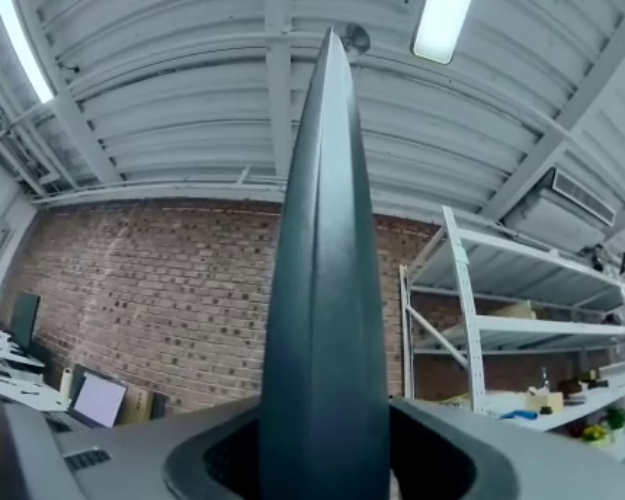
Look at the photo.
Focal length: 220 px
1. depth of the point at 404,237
Approx. 168.1 centimeters.
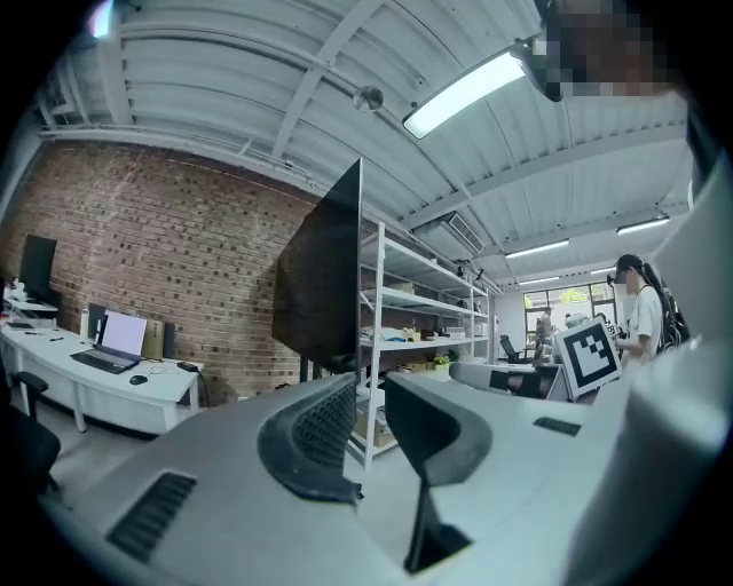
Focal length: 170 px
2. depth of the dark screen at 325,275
Approx. 60.4 centimeters.
